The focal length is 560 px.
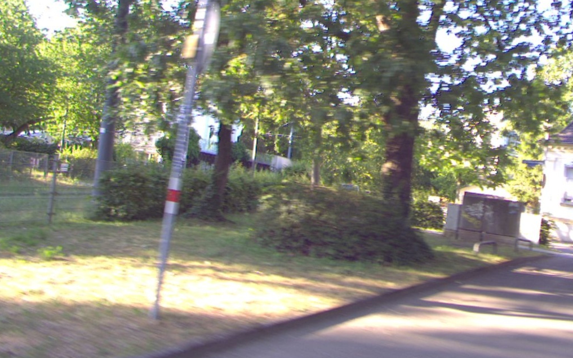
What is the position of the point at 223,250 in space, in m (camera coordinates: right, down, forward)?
(-1.03, 1.18, 9.75)

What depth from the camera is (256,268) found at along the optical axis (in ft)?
25.9

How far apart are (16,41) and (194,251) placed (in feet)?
70.3

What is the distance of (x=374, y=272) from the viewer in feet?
28.1

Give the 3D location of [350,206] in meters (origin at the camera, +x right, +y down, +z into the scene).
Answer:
(1.14, 0.47, 9.83)

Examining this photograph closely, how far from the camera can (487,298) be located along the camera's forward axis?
25.5ft

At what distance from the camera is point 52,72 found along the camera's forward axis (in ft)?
104

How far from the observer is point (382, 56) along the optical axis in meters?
6.96

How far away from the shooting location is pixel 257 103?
1054 cm

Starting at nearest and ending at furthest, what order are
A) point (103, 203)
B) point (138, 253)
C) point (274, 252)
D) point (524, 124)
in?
point (138, 253), point (274, 252), point (103, 203), point (524, 124)

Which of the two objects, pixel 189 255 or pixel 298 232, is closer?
pixel 189 255

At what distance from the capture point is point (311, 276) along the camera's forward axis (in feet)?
25.5

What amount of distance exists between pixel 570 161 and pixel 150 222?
24685 mm

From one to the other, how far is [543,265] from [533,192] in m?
32.8

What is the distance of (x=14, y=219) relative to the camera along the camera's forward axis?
1151 cm

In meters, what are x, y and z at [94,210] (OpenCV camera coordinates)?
(-4.32, 0.71, 13.61)

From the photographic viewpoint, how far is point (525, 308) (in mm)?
7507

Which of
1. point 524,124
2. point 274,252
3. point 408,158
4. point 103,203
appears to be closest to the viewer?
point 274,252

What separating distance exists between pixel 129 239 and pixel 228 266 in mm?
2911

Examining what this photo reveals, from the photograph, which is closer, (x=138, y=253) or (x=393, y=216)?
(x=138, y=253)

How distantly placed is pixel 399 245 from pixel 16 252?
5695 millimetres

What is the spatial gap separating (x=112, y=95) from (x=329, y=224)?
7.33 metres
